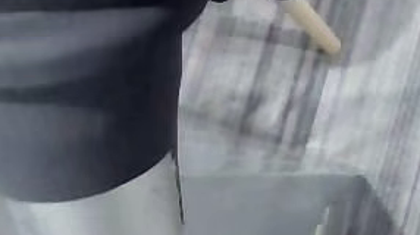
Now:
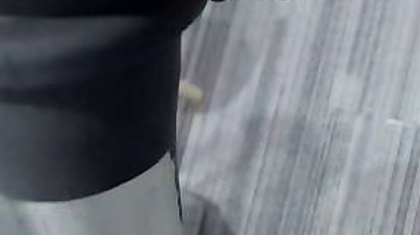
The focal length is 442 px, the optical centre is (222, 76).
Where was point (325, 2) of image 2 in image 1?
out of view
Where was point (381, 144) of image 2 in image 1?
out of view
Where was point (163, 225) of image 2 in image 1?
on the gripper
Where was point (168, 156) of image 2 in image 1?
on the gripper
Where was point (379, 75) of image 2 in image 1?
out of view
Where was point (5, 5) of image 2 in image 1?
on the gripper
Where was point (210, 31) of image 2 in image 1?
out of view
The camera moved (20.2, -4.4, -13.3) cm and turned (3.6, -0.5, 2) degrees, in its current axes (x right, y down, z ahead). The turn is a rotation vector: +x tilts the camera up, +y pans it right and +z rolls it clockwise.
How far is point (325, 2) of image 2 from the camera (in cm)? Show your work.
Same point in image 1: out of view, so can't triangulate
Depth by eye ≈ 68.5 cm
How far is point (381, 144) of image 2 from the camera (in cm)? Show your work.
Same point in image 1: out of view, so can't triangulate
Depth by eye ≈ 59.8 cm
